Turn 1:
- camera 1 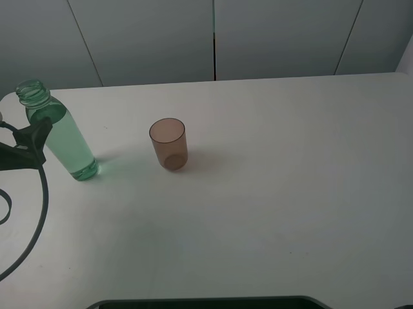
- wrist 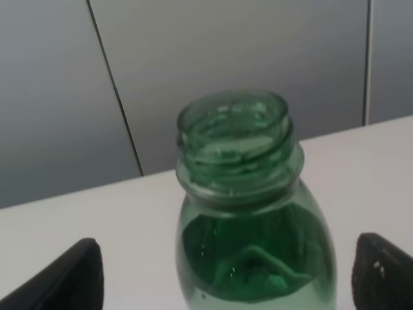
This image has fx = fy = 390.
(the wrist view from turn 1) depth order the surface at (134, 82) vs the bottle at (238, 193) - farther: the surface at (134, 82)
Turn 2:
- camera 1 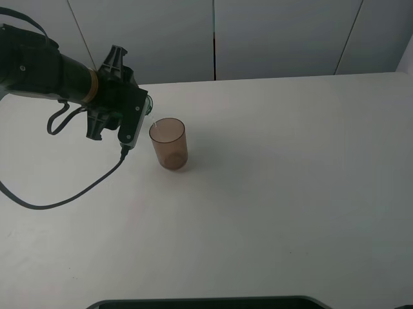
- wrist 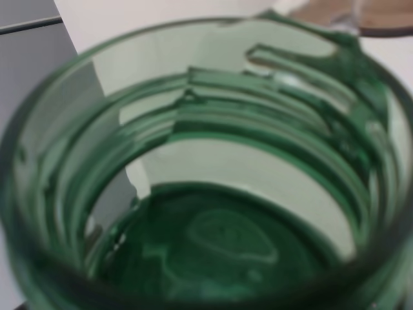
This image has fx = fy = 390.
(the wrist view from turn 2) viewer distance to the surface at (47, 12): 0.460 m
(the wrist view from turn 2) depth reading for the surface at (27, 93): 0.439 m
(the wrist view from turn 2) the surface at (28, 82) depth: 0.441 m
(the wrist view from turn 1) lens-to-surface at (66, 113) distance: 0.588 m
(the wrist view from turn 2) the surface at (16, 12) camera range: 0.440 m
